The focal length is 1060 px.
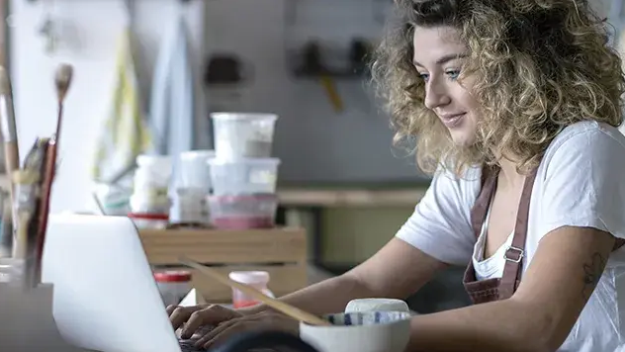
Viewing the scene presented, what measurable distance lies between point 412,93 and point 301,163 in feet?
10.0

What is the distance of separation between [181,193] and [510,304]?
133cm

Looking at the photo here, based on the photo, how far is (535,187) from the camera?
1530 millimetres

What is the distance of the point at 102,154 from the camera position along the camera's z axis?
402 centimetres

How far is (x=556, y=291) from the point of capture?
1328mm

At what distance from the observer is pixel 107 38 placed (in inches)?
165

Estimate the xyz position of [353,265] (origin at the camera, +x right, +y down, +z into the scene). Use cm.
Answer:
(17, 37, 436)

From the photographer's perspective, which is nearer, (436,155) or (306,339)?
(306,339)

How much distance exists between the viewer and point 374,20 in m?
5.05

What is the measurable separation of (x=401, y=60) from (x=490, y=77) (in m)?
0.32

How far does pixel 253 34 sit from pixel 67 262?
3.78 m

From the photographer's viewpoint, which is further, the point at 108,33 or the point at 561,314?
the point at 108,33

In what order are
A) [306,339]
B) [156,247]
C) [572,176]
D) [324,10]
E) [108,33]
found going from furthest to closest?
[324,10], [108,33], [156,247], [572,176], [306,339]

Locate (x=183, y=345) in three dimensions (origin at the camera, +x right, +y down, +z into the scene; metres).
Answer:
(-0.16, 0.21, 1.33)

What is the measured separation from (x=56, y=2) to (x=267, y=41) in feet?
3.72

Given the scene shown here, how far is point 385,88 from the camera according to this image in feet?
6.58

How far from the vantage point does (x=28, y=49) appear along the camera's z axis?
13.6ft

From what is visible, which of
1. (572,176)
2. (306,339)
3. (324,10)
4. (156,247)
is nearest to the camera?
(306,339)

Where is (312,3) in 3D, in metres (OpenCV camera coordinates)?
(0.00, -0.81, 4.99)

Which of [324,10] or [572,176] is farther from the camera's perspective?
[324,10]

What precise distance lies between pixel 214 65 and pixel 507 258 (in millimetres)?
3310

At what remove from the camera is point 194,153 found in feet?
8.63

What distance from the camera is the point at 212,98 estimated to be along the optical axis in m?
4.85
